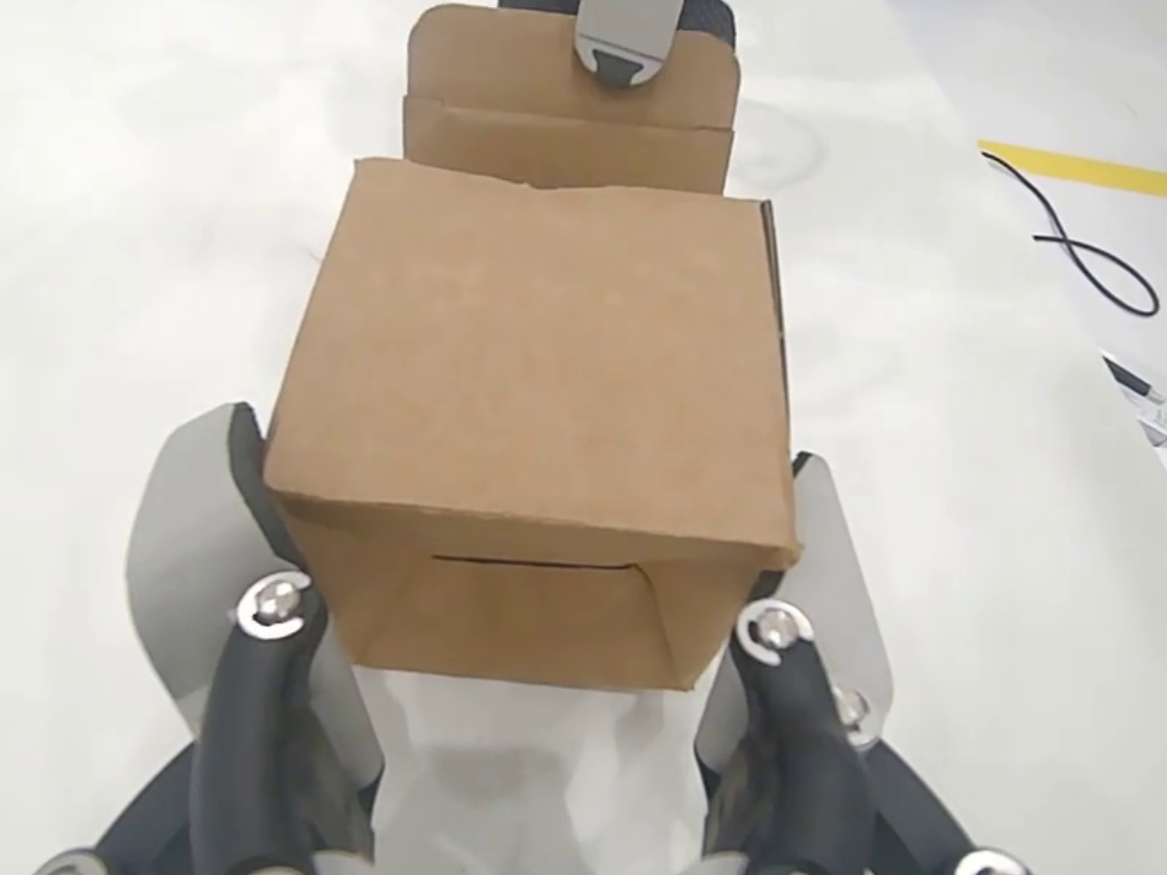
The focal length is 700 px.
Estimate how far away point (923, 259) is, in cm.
28.7
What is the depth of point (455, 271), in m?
0.124
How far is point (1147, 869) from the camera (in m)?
0.163
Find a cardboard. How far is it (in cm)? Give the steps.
Location: (526, 462)
Edge pixels: (277, 403), (789, 456)
Apparent size = sqrt((789 - 277)^2 + (456 - 403)^2) = 515 px
True size ≈ 8.0 cm
Distance from the camera = focal length * true size / apparent size = 700 * 8.0 / 515 = 10.9 cm
